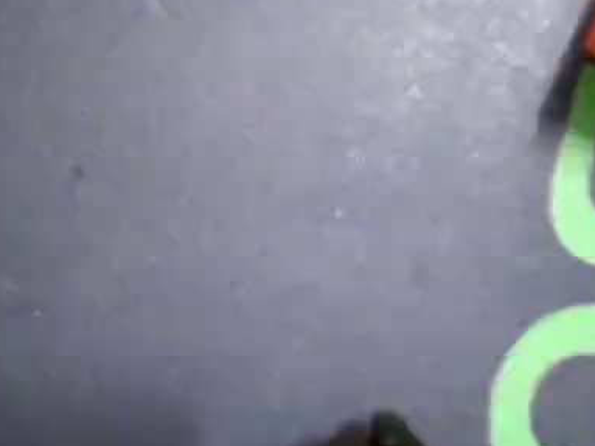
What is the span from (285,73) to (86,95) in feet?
0.104

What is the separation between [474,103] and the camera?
0.089 metres

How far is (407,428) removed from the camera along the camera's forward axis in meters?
0.088

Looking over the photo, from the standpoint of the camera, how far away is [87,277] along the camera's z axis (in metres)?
0.087

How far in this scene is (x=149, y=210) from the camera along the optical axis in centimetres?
8.7

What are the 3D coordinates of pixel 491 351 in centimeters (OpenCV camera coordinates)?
(3.3, 2.2, 9.1)

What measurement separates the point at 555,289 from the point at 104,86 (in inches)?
3.19

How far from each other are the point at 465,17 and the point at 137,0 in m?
0.053

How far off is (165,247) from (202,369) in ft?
0.068

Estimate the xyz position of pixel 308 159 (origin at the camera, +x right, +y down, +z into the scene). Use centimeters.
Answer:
(0.2, -1.0, 8.8)

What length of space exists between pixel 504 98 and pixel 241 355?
6.1cm

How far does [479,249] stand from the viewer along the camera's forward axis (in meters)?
0.090

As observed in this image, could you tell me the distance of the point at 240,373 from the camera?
8.9 centimetres

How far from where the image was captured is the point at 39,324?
0.087m

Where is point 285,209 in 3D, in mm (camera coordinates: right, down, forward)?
(-2, -2, 88)

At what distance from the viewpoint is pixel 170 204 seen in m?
0.087

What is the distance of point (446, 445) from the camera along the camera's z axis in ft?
0.300
